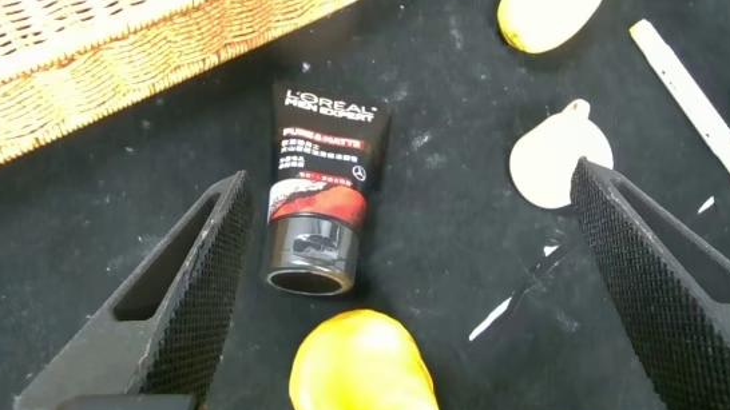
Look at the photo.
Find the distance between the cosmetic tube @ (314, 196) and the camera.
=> Its depth is about 22.0 centimetres.
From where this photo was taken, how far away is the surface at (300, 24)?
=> It's 28.4 centimetres away.
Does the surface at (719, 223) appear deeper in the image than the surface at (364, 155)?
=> yes
